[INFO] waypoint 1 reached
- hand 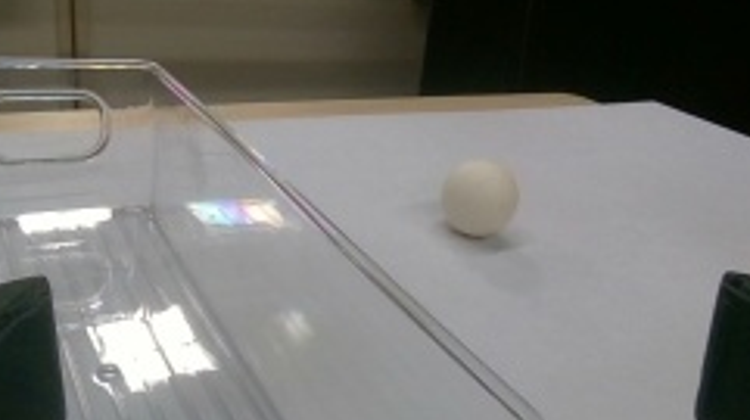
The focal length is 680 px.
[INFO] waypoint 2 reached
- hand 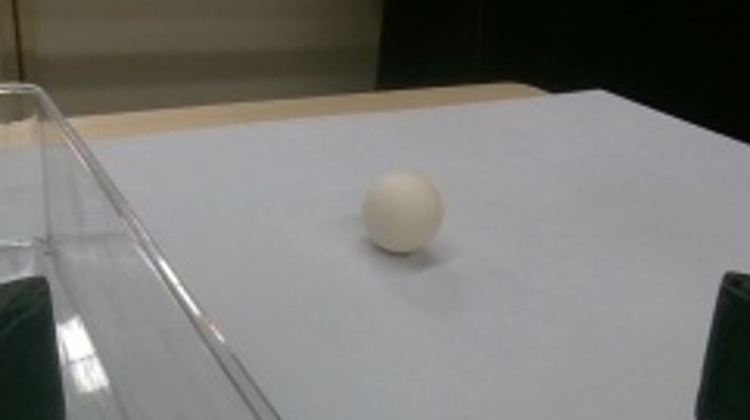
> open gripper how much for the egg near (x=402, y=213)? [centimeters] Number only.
3.9
